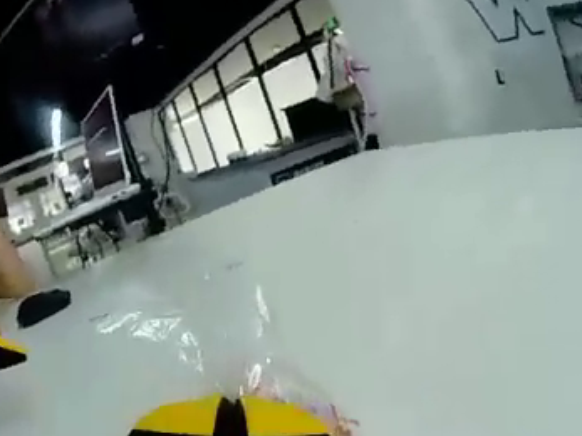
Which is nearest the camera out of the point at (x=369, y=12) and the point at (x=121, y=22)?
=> point at (x=121, y=22)
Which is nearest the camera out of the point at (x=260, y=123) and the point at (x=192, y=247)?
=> point at (x=192, y=247)
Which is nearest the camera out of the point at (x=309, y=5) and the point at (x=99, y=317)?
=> point at (x=99, y=317)
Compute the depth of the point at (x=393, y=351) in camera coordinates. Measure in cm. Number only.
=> 20.4
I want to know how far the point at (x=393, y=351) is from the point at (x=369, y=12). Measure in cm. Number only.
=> 283.3
